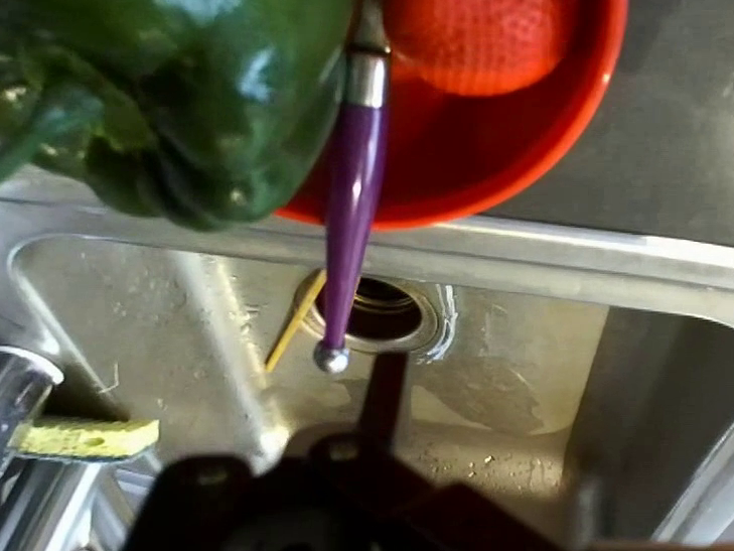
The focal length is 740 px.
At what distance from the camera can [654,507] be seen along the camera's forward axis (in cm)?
50.2

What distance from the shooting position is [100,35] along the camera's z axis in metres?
0.138

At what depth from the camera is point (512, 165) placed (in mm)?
195

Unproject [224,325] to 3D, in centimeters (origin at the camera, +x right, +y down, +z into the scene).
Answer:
(-11.2, 4.1, 61.0)

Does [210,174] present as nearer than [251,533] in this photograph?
No

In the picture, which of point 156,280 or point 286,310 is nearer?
point 156,280

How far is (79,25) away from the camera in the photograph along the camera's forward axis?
0.138 m

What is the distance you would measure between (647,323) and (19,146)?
433 mm

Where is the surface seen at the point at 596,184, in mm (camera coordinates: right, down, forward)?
(82, -33, 256)

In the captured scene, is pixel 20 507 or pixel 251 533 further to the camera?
pixel 20 507

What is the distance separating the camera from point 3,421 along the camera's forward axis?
0.441 meters

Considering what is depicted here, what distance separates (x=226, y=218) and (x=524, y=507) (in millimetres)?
665

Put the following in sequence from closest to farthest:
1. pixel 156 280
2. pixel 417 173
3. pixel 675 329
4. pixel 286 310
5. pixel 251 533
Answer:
pixel 251 533 → pixel 417 173 → pixel 675 329 → pixel 156 280 → pixel 286 310

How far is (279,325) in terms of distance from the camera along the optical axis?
63.6 centimetres

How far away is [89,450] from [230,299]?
0.548 ft

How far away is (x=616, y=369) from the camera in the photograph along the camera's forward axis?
55.8 centimetres

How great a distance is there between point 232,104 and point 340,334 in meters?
0.099

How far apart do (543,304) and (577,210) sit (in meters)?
0.278

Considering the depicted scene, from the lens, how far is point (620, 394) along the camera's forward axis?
57.3 centimetres

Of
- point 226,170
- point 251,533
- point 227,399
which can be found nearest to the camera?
point 251,533

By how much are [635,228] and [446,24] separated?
14.0 cm

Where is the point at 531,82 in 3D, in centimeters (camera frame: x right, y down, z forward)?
(4.0, -4.7, 17.8)

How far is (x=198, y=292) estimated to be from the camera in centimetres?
57.0
